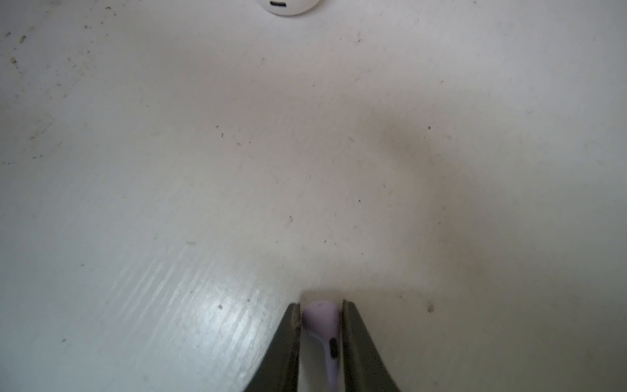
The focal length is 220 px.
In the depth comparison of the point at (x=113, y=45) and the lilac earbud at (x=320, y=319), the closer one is the lilac earbud at (x=320, y=319).
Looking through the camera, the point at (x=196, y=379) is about 9.4 centimetres away.
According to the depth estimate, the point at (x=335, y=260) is 10.2 centimetres from the camera.
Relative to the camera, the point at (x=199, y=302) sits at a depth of 9.9 centimetres.
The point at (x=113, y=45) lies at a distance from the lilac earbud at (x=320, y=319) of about 17.7 centimetres.
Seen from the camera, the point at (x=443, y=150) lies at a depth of 11.0 centimetres.
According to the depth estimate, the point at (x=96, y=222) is 10.6 centimetres from the camera.
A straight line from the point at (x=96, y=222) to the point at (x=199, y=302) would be 6.3 centimetres long.
